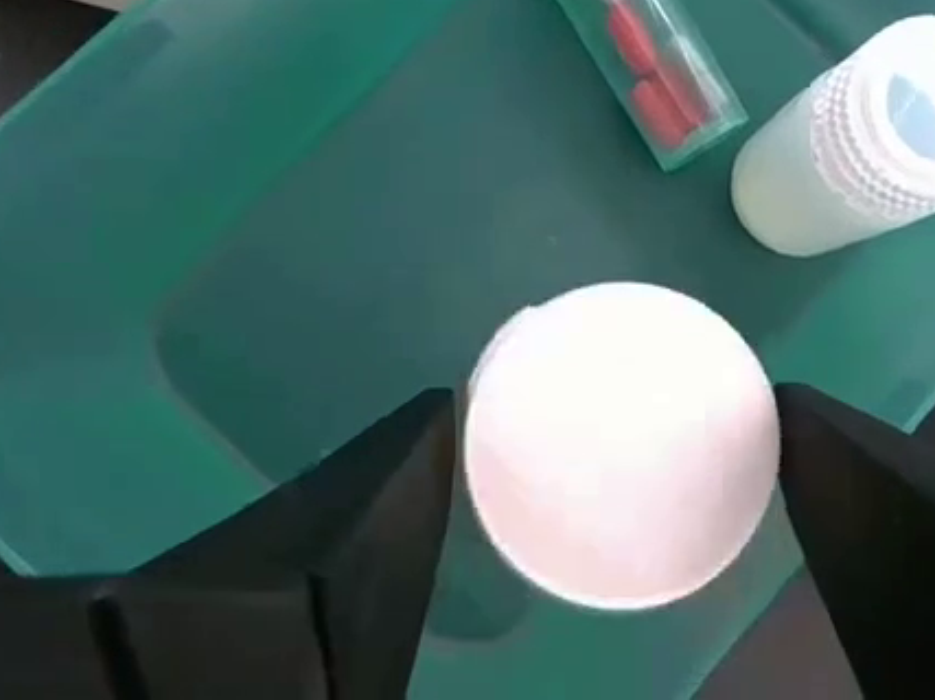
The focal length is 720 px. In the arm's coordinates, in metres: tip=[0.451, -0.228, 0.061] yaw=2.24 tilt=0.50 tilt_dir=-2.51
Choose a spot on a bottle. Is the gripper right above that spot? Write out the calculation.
Bottle: at (898, 138)
Where the gripper would land: (628, 422)
Offset right in the image ≈ 0.044 m
Offset up in the image ≈ 0.046 m
Image right, in the arm's axes = (cos(yaw), sin(yaw)) = (cos(2.24), sin(2.24)) = (-0.620, 0.784)
Image up, in the arm's axes = (-sin(yaw), cos(yaw)) = (-0.784, -0.620)
Move = offset right * image right + offset up * image up = 0.044 * (-0.620, 0.784) + 0.046 * (-0.784, -0.620) = (-0.063, 0.006) m
New position = tip + move = (0.451, -0.228) + (-0.063, 0.006) = (0.388, -0.222) m
Length of the move = sqrt((-0.063)^2 + 0.006^2) = 0.063 m
Lined up (within 0.02 m)? 0.063 >= 0.02, so no
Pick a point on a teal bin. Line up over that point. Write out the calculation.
Teal bin: at (325, 165)
Where the gripper would land: (628, 422)
Offset right in the image ≈ -0.064 m
Offset up in the image ≈ 0.057 m
Image right, in the arm's axes = (cos(yaw), sin(yaw)) = (cos(2.24), sin(2.24)) = (-0.620, 0.784)
Image up, in the arm's axes = (-sin(yaw), cos(yaw)) = (-0.784, -0.620)
Move = offset right * image right + offset up * image up = -0.064 * (-0.620, 0.784) + 0.057 * (-0.784, -0.620) = (-0.005, -0.086) m
New position = tip + move = (0.451, -0.228) + (-0.005, -0.086) = (0.446, -0.314) m
Length of the move = sqrt((-0.005)^2 + (-0.086)^2) = 0.086 m
Already lined up (within 0.02 m)? 0.086 >= 0.02, so no
